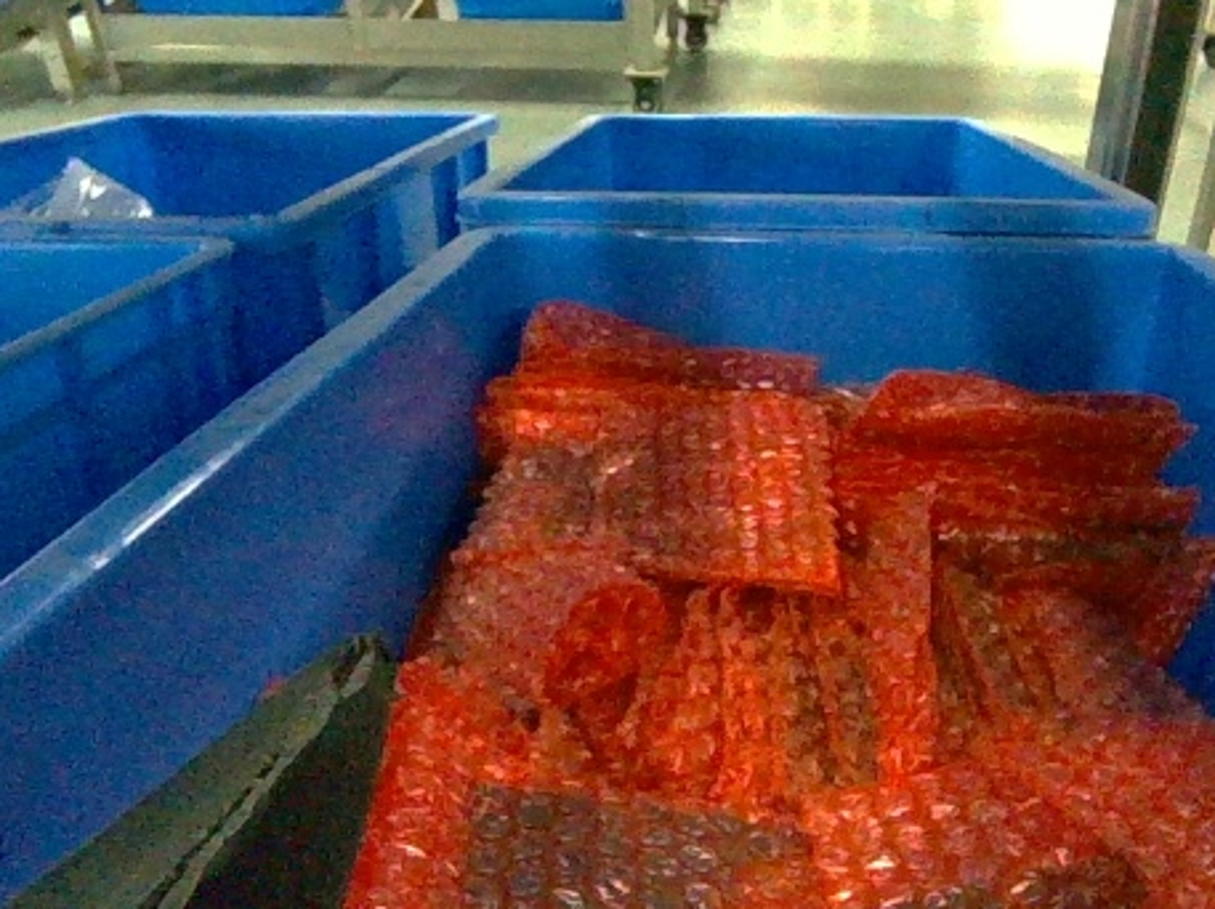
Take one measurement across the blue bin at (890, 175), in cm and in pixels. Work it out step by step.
Real size ≈ 35.3 cm
Edges: (509, 170), (1099, 178)
Size in pixels = √((1099 - 509)² + (178 - 170)²) = 590 px
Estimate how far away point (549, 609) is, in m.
0.325
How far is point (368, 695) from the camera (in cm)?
9.2
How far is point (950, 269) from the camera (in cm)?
52.0
